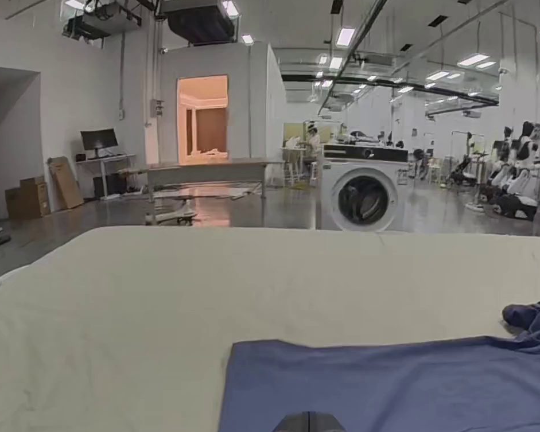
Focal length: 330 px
Which one is closer up, pixel 96,53 or pixel 384,199? Reply in plain English.
That would be pixel 384,199.

How far into the scene is pixel 127,104, counting from the camera in m? Reply in plain English.
Roughly 6.23 m from the viewpoint.

Is pixel 352,376 or is pixel 74,212 the farther one from the camera? Reply in plain English.
Pixel 74,212 is further.

